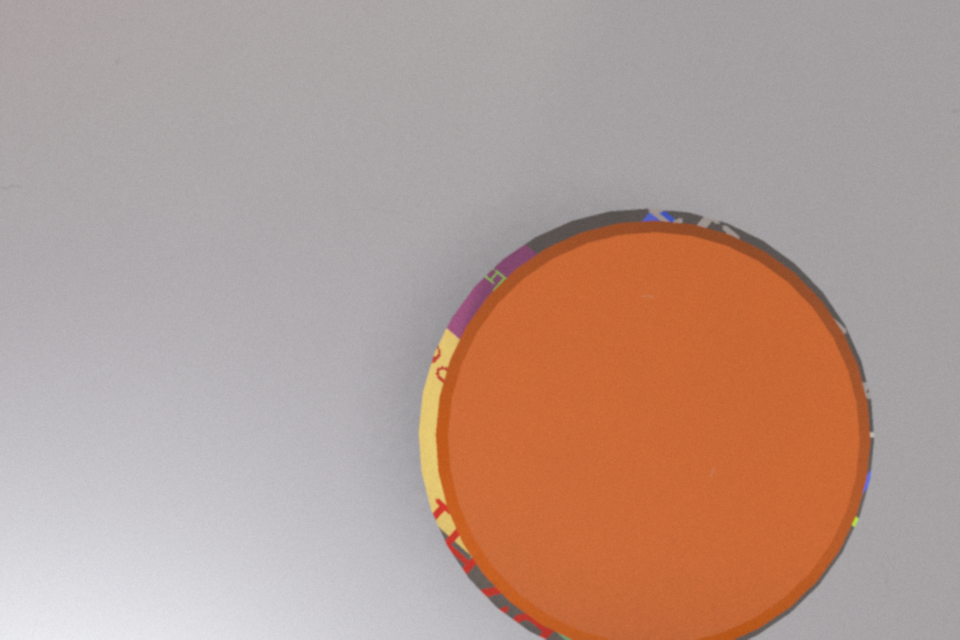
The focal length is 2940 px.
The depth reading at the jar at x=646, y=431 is 47 cm.
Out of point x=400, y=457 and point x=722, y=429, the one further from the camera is point x=400, y=457.
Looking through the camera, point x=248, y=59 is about 60 cm away.
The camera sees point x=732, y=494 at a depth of 47 cm.
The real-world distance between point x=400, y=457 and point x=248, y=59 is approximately 9 cm.
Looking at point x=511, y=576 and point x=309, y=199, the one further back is point x=309, y=199.
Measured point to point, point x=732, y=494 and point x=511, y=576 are 4 cm apart.
